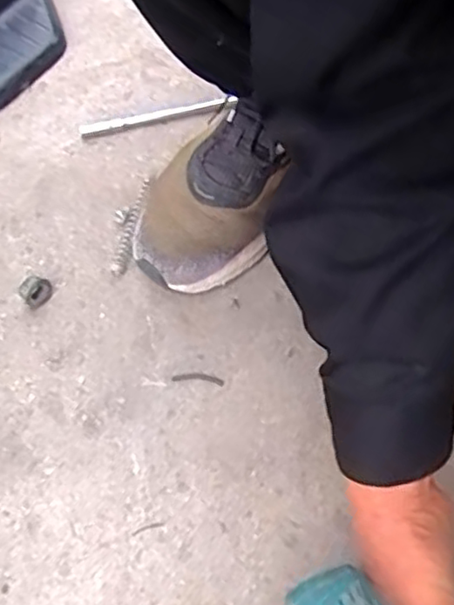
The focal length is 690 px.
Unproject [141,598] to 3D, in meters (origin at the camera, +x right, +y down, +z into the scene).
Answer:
(-0.059, 0.204, 0.486)

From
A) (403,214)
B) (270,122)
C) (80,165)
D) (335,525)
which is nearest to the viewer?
(403,214)

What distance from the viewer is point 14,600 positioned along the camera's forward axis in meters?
0.48

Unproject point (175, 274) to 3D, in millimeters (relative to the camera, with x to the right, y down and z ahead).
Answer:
(-41, -23, 544)

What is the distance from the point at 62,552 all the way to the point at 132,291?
0.20 m

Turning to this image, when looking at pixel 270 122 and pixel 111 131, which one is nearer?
pixel 270 122

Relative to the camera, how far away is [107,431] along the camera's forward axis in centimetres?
53.1

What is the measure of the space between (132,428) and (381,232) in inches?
10.72

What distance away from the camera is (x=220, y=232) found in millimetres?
535

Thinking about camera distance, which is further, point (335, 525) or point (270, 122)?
point (335, 525)

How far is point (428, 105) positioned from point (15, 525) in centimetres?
40.0

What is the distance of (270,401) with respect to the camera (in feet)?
1.77

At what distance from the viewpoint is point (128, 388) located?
0.55 meters

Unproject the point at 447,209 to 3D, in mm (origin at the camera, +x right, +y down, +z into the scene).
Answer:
(110, -47, 339)

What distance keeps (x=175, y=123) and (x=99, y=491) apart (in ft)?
1.09

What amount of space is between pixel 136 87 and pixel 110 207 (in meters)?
0.13

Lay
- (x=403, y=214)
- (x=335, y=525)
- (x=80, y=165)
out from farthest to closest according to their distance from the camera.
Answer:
(x=80, y=165) > (x=335, y=525) > (x=403, y=214)

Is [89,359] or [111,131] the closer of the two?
[89,359]

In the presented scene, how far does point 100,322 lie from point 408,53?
353 mm

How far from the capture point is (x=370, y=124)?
322mm

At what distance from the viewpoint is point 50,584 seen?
488 millimetres

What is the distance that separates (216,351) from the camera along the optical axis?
553 millimetres

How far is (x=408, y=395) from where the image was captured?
1.240 feet
